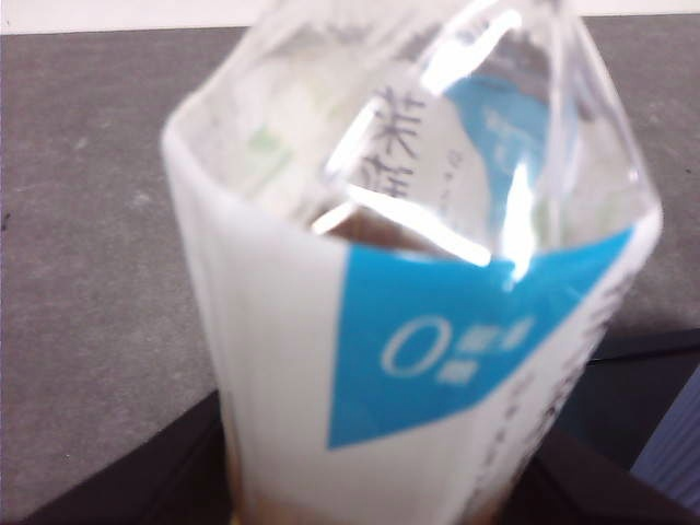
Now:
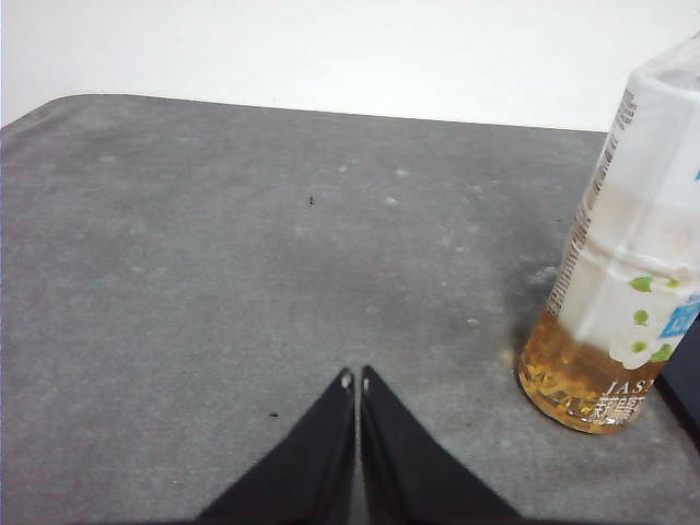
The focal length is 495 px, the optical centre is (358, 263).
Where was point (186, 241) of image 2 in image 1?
out of view
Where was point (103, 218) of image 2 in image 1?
out of view
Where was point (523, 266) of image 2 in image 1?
hidden
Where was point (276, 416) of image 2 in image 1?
out of view
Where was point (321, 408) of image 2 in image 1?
on the gripper
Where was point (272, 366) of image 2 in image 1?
out of view
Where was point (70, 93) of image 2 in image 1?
out of view
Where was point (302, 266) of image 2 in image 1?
out of view
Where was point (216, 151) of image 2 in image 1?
out of view
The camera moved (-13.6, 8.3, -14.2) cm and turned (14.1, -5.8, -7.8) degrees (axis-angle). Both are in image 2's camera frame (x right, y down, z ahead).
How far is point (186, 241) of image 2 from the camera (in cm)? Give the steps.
Same point in image 1: out of view, so can't triangulate
Estimated depth ~ 38.6 cm
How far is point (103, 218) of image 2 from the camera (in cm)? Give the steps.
Same point in image 1: out of view, so can't triangulate
Estimated depth ~ 40.5 cm
